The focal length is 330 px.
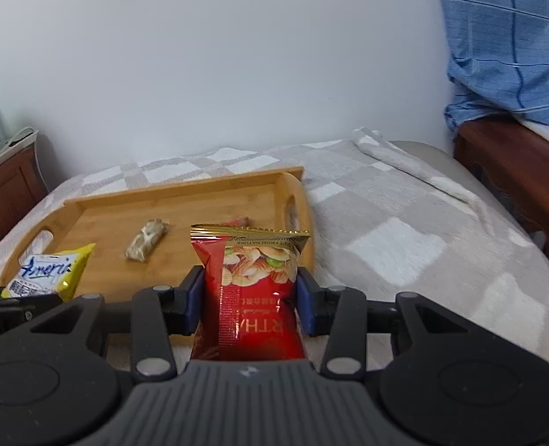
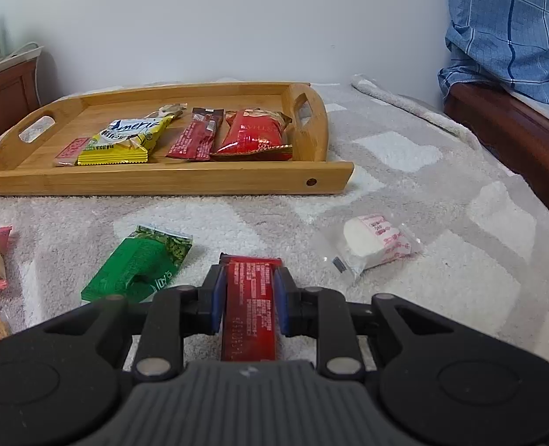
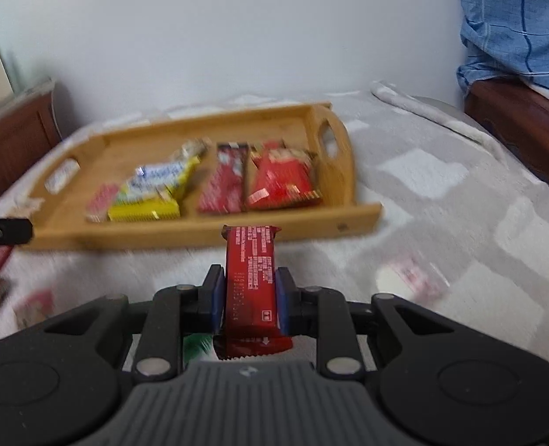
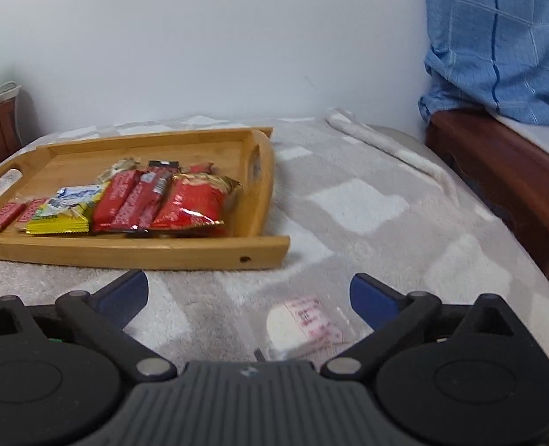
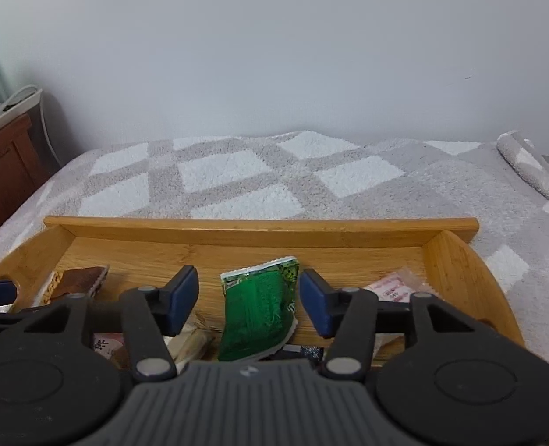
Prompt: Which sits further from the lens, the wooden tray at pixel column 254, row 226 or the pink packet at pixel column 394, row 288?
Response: wooden tray

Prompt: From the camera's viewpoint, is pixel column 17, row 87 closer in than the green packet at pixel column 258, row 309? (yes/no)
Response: No.

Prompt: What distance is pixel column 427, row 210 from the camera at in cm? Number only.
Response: 26.3

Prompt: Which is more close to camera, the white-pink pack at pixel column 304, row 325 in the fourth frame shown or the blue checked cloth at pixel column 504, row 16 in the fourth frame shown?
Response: white-pink pack

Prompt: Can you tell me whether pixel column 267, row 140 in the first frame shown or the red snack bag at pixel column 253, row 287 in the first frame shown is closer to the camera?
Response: red snack bag at pixel column 253, row 287 in the first frame shown

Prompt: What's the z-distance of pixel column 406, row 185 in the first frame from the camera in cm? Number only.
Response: 42.2

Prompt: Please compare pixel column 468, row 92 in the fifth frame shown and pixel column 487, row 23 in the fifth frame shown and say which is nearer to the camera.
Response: pixel column 487, row 23 in the fifth frame shown

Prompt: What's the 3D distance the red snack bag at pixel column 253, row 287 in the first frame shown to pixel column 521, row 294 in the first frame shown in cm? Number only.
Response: 27.2

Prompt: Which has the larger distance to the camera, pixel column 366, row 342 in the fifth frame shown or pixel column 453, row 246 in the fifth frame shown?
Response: pixel column 453, row 246 in the fifth frame shown

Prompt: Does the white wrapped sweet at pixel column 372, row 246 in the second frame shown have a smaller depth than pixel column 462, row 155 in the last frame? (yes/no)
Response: Yes.

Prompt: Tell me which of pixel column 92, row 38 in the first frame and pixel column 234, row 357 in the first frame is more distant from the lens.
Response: pixel column 92, row 38 in the first frame

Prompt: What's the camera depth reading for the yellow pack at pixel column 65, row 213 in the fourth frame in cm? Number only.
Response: 24.9

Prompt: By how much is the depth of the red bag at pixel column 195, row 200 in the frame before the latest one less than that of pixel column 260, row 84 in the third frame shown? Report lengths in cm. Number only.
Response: 40.3

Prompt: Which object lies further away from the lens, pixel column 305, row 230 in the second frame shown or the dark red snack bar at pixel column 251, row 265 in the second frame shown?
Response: pixel column 305, row 230 in the second frame shown

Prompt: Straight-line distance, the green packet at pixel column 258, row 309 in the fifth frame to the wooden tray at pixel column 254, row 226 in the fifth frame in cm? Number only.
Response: 7.3

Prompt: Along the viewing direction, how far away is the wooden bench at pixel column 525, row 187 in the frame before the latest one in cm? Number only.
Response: 31.0

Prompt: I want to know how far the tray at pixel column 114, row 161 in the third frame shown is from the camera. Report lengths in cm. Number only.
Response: 40.4

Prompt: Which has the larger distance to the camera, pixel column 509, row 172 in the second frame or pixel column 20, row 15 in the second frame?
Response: pixel column 20, row 15 in the second frame

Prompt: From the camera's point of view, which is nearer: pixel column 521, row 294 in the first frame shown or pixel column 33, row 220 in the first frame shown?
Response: pixel column 521, row 294 in the first frame shown

